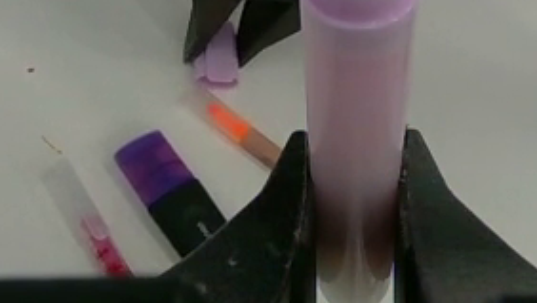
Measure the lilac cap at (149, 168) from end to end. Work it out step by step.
Actual span ≈ 2.4 cm
Opposite edges: (130, 181), (175, 152)
Span in pixels = sqrt((175 - 130)^2 + (181 - 152)^2) = 54 px
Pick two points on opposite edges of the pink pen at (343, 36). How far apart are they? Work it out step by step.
Actual span ≈ 1.3 cm
Opposite edges: (303, 36), (410, 36)
Span in pixels = 410 - 303 = 107 px
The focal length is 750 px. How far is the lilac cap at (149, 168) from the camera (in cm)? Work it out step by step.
Depth = focal length * actual span / span in pixels = 750 * 2.4 / 54 = 33.3 cm
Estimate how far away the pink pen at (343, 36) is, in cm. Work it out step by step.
Depth = focal length * actual span / span in pixels = 750 * 1.3 / 107 = 9.1 cm
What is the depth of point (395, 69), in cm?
9.7
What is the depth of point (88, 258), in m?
0.33
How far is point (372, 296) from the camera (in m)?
0.13
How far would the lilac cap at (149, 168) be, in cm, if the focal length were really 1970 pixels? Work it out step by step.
Depth = focal length * actual span / span in pixels = 1970 * 2.4 / 54 = 87.6 cm
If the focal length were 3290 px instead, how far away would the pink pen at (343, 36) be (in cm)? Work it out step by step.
Depth = focal length * actual span / span in pixels = 3290 * 1.3 / 107 = 40.0 cm
